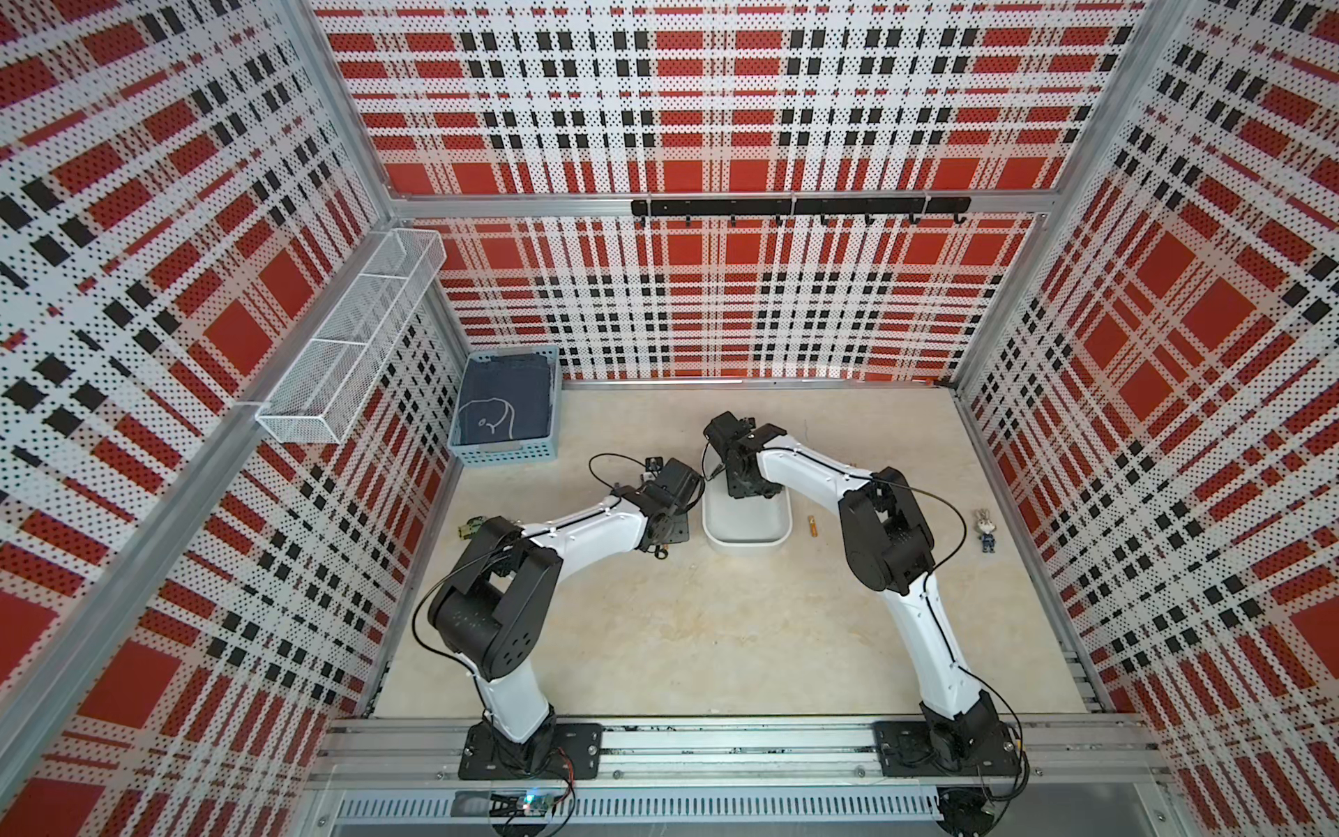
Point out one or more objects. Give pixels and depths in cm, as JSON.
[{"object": "white wire mesh shelf", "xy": [319, 400], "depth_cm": 69.4}, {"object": "green circuit board", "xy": [525, 802], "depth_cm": 70.5}, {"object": "aluminium base rail", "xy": [657, 779], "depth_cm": 74.4}, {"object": "small toy figure keychain", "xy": [984, 526], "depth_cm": 96.2}, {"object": "folded navy blue cloth", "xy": [504, 397], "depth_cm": 109.8}]
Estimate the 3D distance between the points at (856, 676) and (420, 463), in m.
0.910
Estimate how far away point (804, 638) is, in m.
0.860
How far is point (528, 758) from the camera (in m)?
0.658
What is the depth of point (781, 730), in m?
0.778
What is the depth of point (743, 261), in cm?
104.3
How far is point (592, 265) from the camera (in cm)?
104.0
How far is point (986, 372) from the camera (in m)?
1.189
